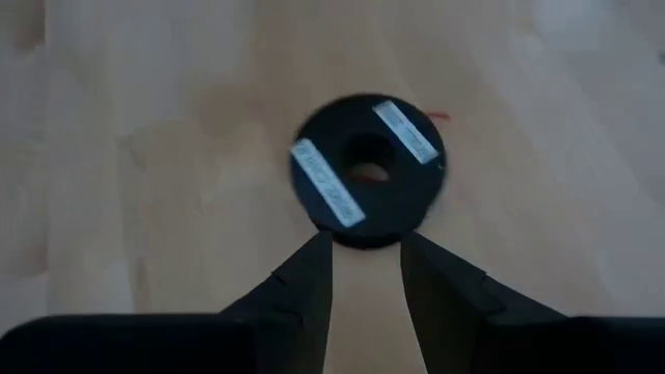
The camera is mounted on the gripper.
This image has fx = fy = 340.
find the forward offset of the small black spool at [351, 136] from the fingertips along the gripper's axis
Approximately 5.0 centimeters.
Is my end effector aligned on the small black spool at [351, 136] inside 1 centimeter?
nope
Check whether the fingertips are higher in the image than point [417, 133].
Nope.
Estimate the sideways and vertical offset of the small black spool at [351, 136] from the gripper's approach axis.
0.4 centimeters left, then 2.5 centimeters up.
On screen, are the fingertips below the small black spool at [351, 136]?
Yep.
